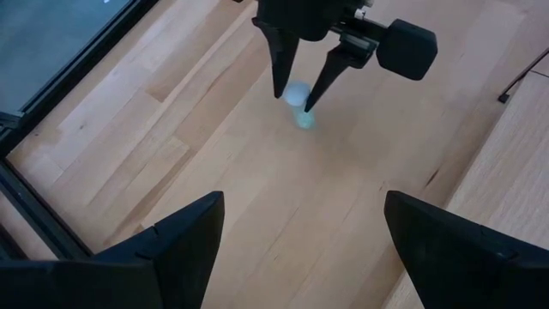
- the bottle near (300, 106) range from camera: 11.2 inches
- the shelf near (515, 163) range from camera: 9.5 inches
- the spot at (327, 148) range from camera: 12.6 inches
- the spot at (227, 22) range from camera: 16.2 inches
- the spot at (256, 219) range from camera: 12.1 inches
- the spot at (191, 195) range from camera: 12.9 inches
